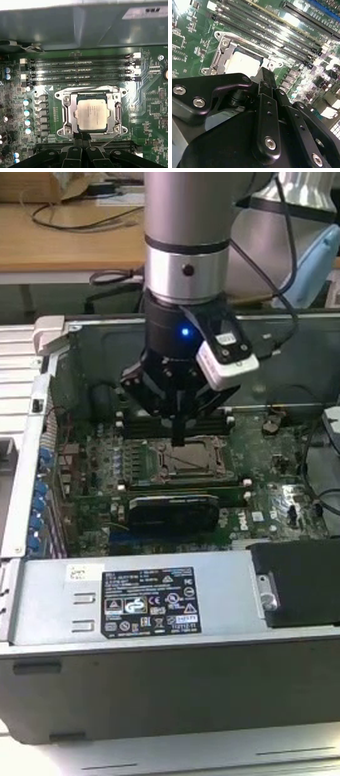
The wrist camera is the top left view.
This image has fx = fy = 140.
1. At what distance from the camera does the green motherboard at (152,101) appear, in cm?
21.3
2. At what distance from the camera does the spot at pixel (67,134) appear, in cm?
20.7
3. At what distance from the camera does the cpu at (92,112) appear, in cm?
20.1
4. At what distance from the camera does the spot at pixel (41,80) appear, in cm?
20.0
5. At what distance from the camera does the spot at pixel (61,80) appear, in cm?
20.2
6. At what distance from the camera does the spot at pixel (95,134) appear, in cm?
20.7
